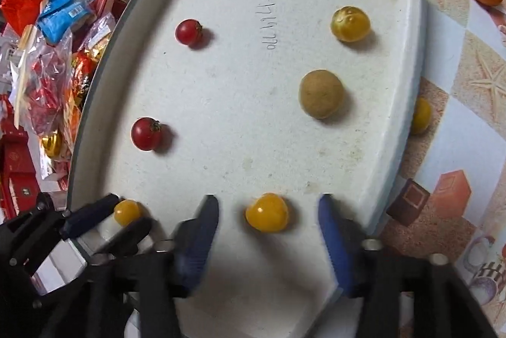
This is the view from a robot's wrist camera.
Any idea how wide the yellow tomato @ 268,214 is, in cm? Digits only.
2.3
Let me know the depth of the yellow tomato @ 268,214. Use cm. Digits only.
11.9
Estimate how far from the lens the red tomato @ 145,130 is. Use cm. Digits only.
13.9
